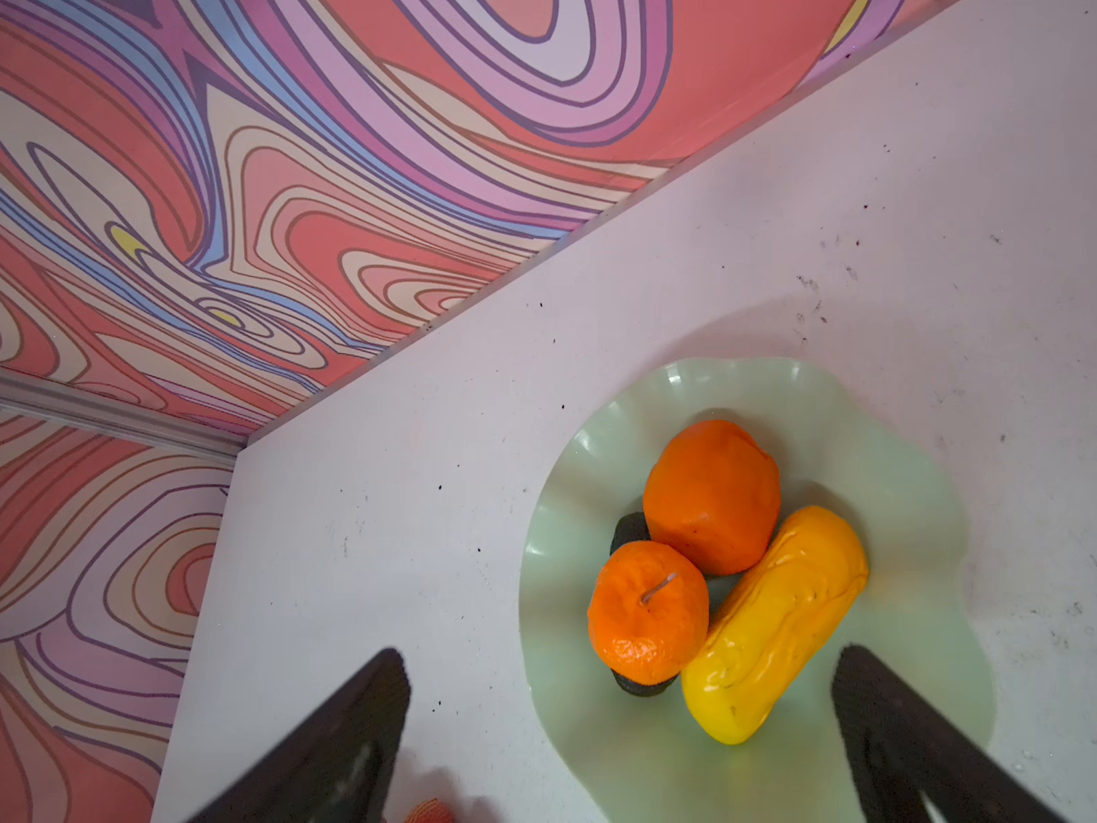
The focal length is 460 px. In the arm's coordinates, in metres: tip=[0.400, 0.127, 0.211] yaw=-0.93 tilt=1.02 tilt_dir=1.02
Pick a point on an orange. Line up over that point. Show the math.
Orange: at (647, 615)
Spot straight below the gripper: (782, 656)
Offset right in the image: about -0.046 m
Offset up in the image: about 0.015 m
Image right, in the arm's axes = (cos(yaw), sin(yaw)) = (cos(-0.93), sin(-0.93)) = (0.598, -0.802)
Image up, in the arm's axes = (-sin(yaw), cos(yaw)) = (0.802, 0.598)
Move = offset right * image right + offset up * image up = -0.046 * (0.598, -0.802) + 0.015 * (0.802, 0.598) = (-0.015, 0.046) m
New position = tip + move = (0.400, 0.127) + (-0.015, 0.046) = (0.385, 0.173) m
Length of the move = sqrt((-0.015)^2 + 0.046^2) = 0.048 m
Lined up to begin with (within 0.02 m)? 0.048 >= 0.02, so no
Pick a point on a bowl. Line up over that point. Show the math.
Bowl: at (633, 747)
Spot straight below the gripper: (782, 656)
Offset right in the image: about -0.081 m
Offset up in the image: about -0.039 m
Image right, in the arm's axes = (cos(yaw), sin(yaw)) = (cos(-0.93), sin(-0.93)) = (0.598, -0.802)
Image up, in the arm's axes = (-sin(yaw), cos(yaw)) = (0.802, 0.598)
Move = offset right * image right + offset up * image up = -0.081 * (0.598, -0.802) + (-0.039) * (0.802, 0.598) = (-0.080, 0.042) m
New position = tip + move = (0.400, 0.127) + (-0.080, 0.042) = (0.320, 0.169) m
Length of the move = sqrt((-0.080)^2 + 0.042^2) = 0.090 m
Lined up to begin with (within 0.02 m)? 0.090 >= 0.02, so no
